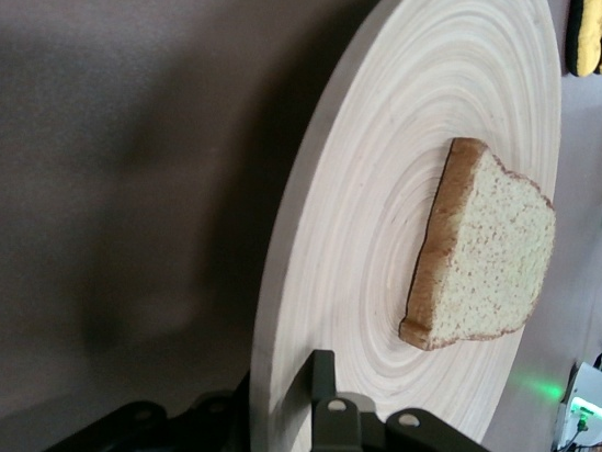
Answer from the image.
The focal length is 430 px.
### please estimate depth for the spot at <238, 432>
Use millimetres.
112

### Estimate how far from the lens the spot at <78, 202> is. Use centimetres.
11.6

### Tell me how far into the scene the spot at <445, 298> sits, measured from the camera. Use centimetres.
23.2

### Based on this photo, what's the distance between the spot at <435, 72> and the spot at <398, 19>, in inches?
2.7

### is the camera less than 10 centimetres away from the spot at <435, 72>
No

